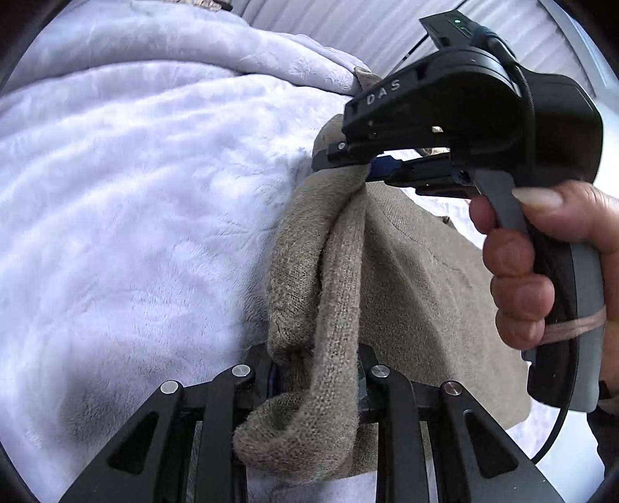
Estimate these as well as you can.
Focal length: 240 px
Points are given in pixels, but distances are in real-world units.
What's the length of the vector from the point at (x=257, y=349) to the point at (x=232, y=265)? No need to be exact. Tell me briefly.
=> About 0.06 metres.
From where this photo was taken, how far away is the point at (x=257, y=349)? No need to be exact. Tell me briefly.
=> Roughly 0.09 metres.
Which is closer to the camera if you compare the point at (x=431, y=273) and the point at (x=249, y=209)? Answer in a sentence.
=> The closer one is the point at (x=249, y=209).
